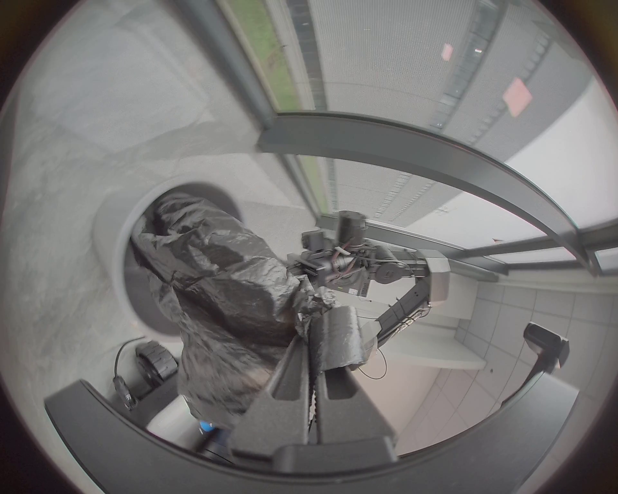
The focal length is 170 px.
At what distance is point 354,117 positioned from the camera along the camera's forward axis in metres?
0.492

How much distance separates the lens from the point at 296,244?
4.959ft

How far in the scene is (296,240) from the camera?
147.9 cm

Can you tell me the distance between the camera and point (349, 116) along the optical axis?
49.4 cm

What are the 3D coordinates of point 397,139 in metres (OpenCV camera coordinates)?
(0.296, -0.365, 0.466)

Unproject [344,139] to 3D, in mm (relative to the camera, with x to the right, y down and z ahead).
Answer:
(116, -365, 496)

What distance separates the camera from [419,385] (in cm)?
219.4

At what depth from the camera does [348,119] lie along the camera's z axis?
1.630ft

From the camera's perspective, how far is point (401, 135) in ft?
1.520

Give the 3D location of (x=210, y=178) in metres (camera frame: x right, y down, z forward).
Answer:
(-0.290, -0.199, 0.417)

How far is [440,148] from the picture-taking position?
0.434 m

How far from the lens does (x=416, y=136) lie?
454mm
